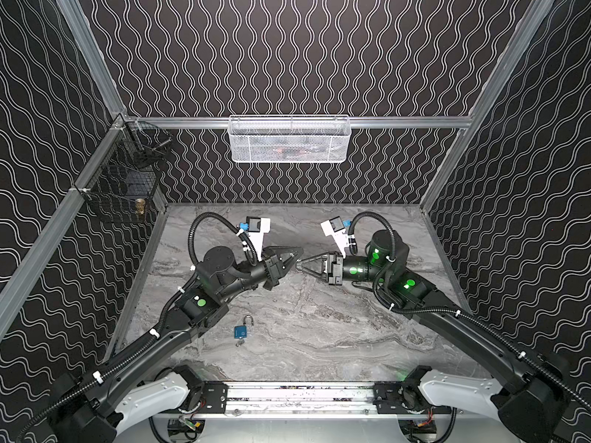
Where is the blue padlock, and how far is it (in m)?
(240, 331), 0.863 m
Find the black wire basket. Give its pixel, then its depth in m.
(118, 188), 0.942 m
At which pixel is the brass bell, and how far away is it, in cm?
(139, 202), 82.3 cm
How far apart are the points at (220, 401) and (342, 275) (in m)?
0.503
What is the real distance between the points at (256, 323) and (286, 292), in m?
0.153
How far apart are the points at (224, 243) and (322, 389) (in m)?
0.612
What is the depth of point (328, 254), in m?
0.598
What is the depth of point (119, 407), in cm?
48.3
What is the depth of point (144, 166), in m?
0.940
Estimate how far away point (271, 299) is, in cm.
94.8
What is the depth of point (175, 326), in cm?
49.1
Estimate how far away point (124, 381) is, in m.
0.424
